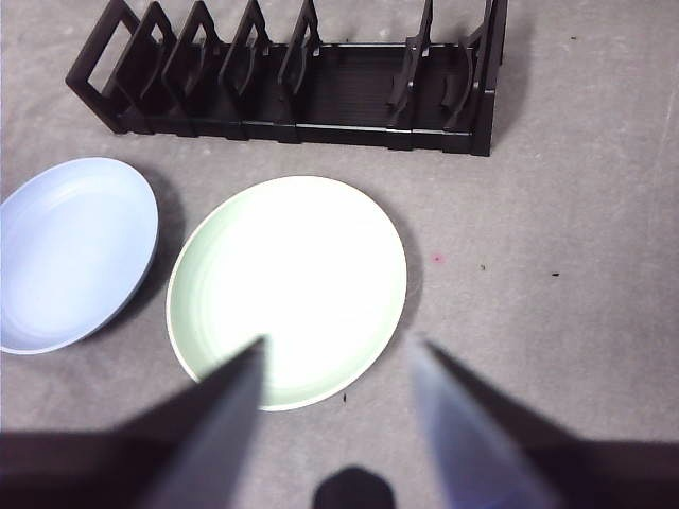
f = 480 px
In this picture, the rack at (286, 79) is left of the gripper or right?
It's left for the rack at (286, 79).
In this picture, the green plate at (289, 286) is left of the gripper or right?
It's left for the green plate at (289, 286).
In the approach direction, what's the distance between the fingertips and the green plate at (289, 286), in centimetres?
Still 25.6 cm.
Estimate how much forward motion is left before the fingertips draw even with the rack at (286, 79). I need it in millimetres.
About 334 mm, forward only.
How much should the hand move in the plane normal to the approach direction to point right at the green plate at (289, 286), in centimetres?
Move 5.0 cm to the left and 10.3 cm down.
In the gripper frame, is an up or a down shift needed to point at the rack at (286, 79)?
In the end effector's frame, the vertical direction toward the rack at (286, 79) is up.
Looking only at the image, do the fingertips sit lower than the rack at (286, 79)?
Yes.
